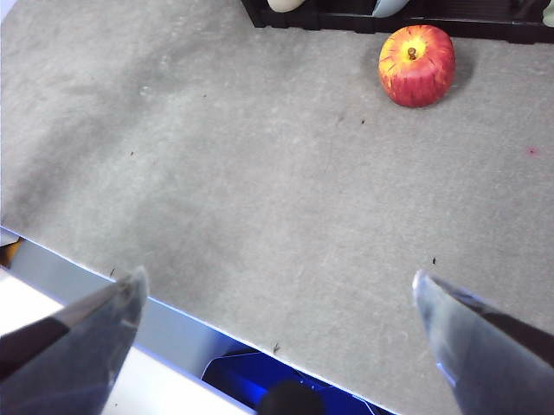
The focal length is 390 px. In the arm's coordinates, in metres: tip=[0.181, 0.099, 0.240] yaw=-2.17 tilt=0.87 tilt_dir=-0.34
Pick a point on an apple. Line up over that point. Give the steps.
Apple: pixel (415, 54)
Where the gripper would land: (360, 353)
Offset right in the image ≈ 0.078 m
Offset up in the image ≈ 0.248 m
Image right, in the arm's axes = (cos(yaw), sin(yaw)) = (cos(-2.17), sin(-2.17)) = (-0.564, -0.826)
Image up, in the arm's axes = (-sin(yaw), cos(yaw)) = (0.826, -0.564)
Move = offset right × image right + offset up × image up = 0.078 × (-0.564, -0.826) + 0.248 × (0.826, -0.564) = (0.161, -0.204) m
Goal = tip + move = (0.181, 0.099) + (0.161, -0.204) = (0.342, -0.105) m
Distance to move = √(0.161² + (-0.204)²) = 0.260 m
Lined up before the move (within 0.02 m)? 0.260 ≥ 0.02, so no
